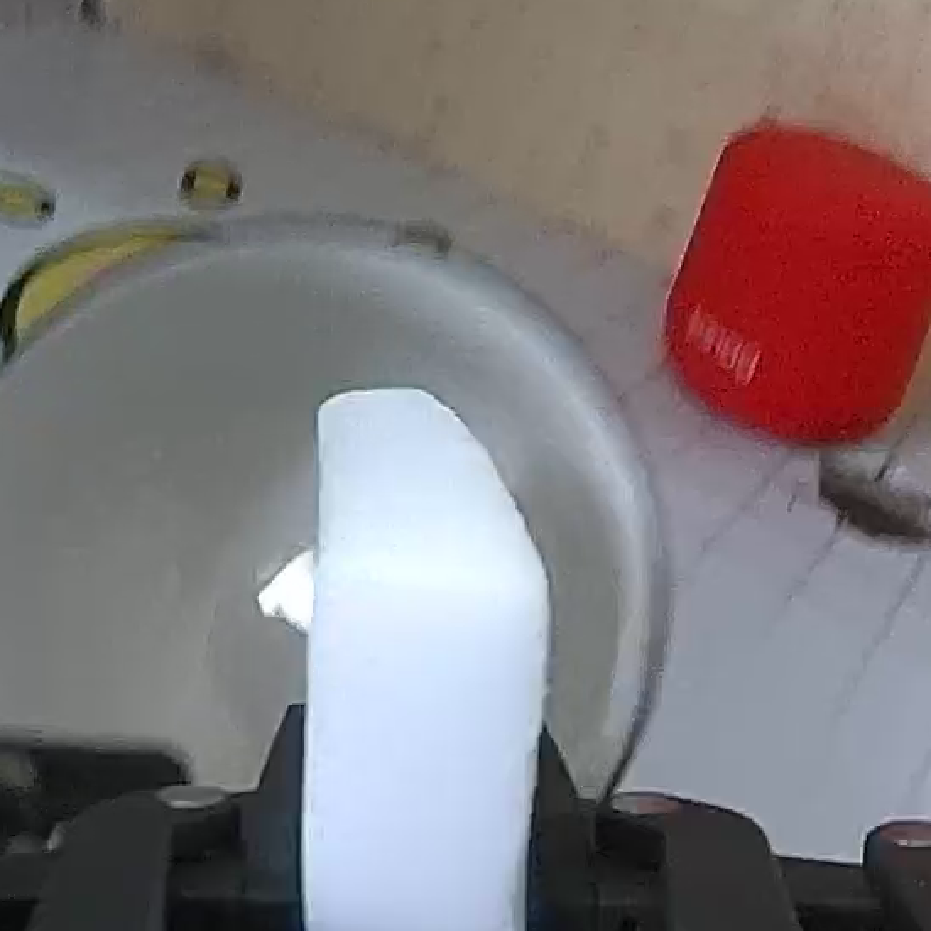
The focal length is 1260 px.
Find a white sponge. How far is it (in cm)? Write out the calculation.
Location: (419, 707)
Endpoints: (305, 739), (540, 745)
Span in pixels = sqrt((540 - 305)^2 + (745 - 739)^2) = 235 px
Physical span ≈ 1.8 cm
Distance = focal length * physical span / span in pixels = 1260 * 1.8 / 235 = 9.7 cm
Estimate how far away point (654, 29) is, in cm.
41.2
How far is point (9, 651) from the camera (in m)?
0.19
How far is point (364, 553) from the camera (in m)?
0.09
